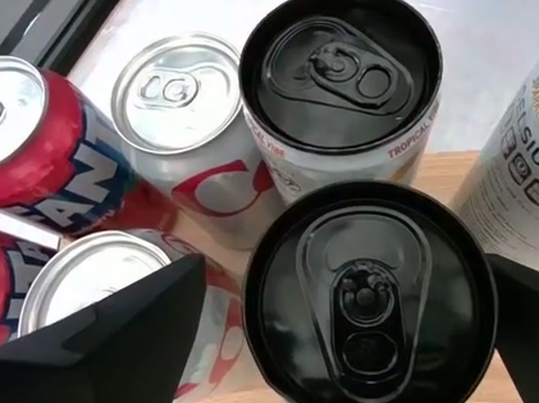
**Question:** Do you know how far the fingertips are from the black-topped can seen at column 366, row 303? [cm]
**Answer:** Around 2.3 cm

